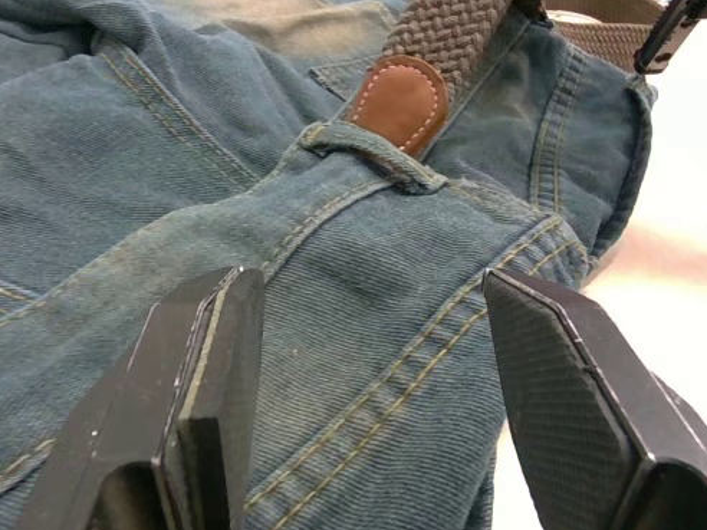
Query: Need depth of the spot at [48, 359] from the camera. Report lengths in cm. A rough figure will do.
Result: around 11 centimetres
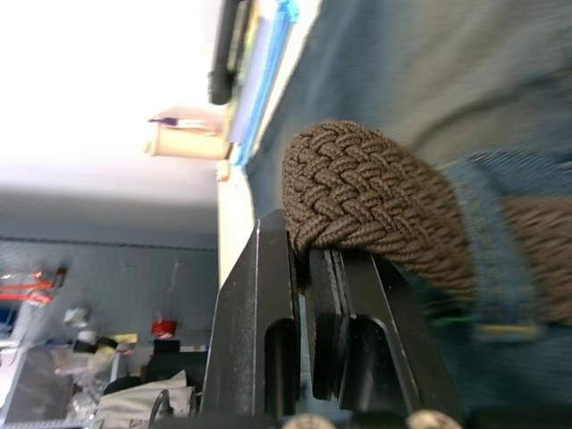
Query: Need depth of the spot at [294, 172] from the camera. Report lengths in cm. A rough figure will do.
Result: around 8 centimetres
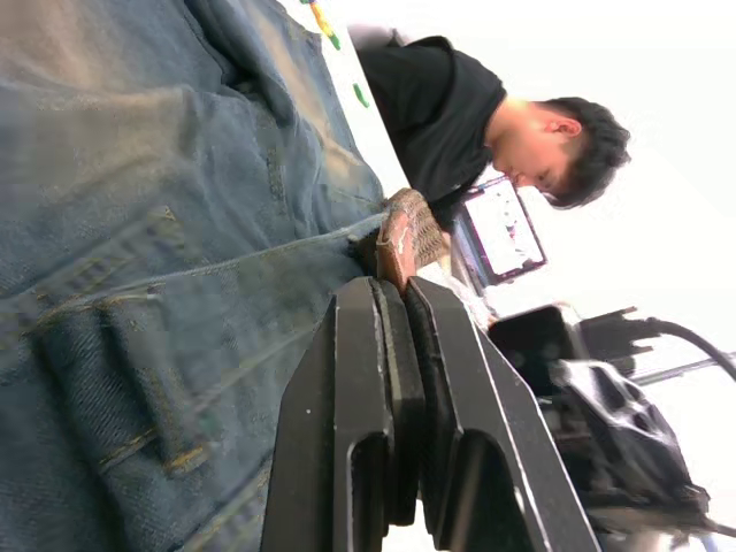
Query: Need depth of the spot at [75, 342] from the camera. Report lengths in cm. A rough figure will do.
Result: around 13 centimetres
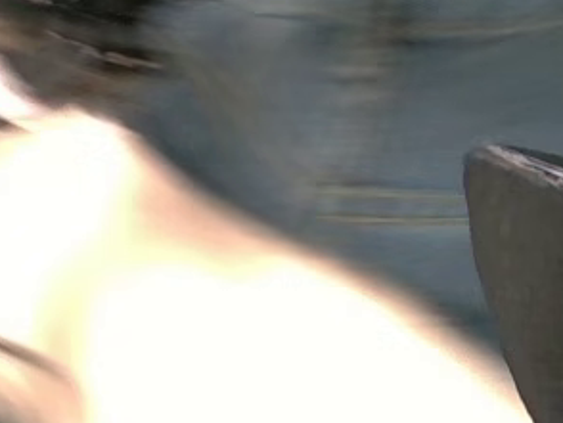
Query: Need depth of the spot at [221, 265] from the camera. Report lengths in cm. A rough figure will do.
Result: around 31 centimetres
